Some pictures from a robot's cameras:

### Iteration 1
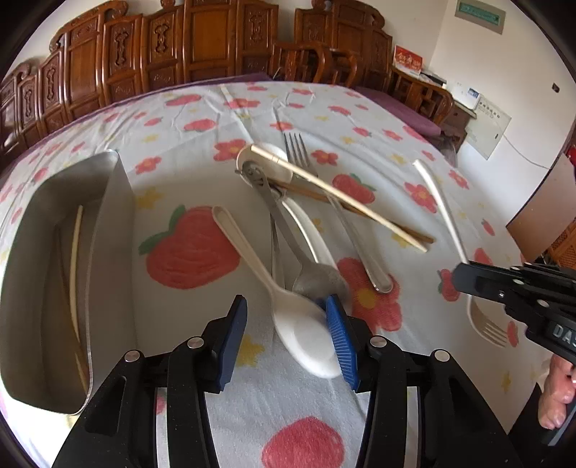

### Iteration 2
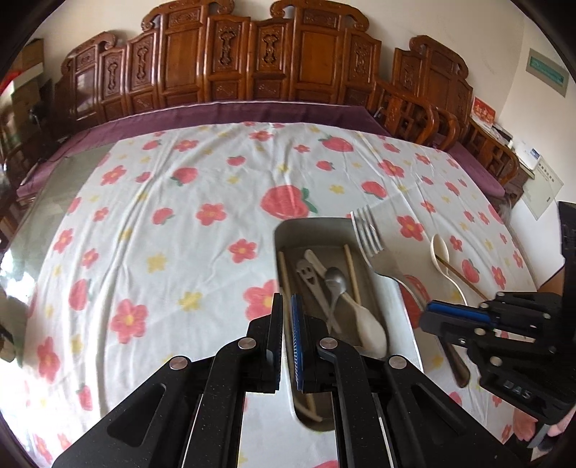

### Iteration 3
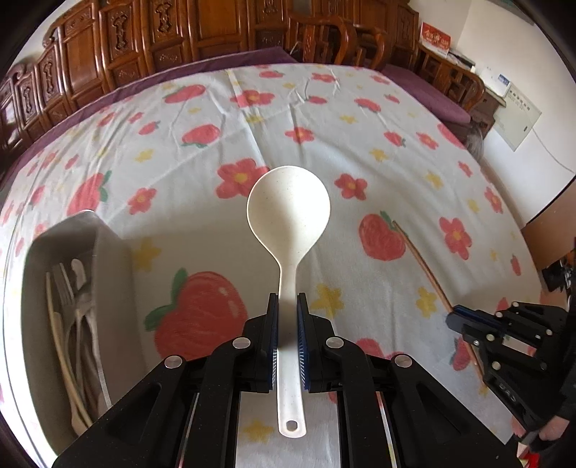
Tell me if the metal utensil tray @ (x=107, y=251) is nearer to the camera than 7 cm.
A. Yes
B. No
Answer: B
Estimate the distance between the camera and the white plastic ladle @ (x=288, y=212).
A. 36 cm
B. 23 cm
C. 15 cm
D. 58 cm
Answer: C
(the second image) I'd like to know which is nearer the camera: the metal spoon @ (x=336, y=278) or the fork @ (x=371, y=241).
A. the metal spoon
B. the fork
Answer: B
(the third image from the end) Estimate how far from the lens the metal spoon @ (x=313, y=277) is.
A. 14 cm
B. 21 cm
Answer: A
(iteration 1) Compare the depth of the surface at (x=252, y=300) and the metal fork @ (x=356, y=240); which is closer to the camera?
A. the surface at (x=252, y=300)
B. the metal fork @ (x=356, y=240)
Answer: A
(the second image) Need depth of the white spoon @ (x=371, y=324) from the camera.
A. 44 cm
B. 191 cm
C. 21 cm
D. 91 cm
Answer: C
